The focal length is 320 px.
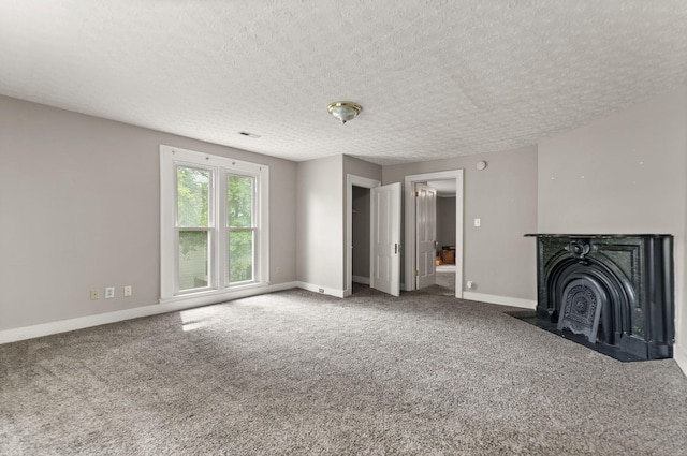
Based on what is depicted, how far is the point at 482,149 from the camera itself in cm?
493

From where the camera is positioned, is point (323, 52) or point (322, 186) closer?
point (323, 52)

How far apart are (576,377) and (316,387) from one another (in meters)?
2.02

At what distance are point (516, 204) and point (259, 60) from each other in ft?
13.7

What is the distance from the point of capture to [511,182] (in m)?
4.88

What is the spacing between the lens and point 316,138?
4430 mm

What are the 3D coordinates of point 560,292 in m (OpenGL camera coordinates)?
(2.60, -0.77, -3.82)

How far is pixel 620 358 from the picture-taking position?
2803mm

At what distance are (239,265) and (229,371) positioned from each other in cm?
292

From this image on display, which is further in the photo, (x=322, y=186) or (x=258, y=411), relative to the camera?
(x=322, y=186)

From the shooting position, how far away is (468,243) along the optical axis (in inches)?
208

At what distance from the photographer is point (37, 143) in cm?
329

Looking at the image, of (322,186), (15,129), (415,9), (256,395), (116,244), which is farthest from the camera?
(322,186)

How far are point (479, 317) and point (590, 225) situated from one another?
1688 mm

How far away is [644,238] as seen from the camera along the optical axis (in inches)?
113

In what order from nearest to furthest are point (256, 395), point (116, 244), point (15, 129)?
point (256, 395) < point (15, 129) < point (116, 244)

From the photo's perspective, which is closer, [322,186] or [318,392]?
[318,392]

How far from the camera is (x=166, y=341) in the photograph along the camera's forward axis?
321 centimetres

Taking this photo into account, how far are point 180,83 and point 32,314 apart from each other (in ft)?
9.29

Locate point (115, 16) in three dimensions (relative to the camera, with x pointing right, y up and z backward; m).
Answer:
(-1.35, 1.25, -1.89)

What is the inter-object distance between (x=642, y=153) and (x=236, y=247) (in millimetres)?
5253

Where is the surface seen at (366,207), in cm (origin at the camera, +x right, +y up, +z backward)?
(49, 43, -672)

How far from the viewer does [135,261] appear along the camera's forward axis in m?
4.02
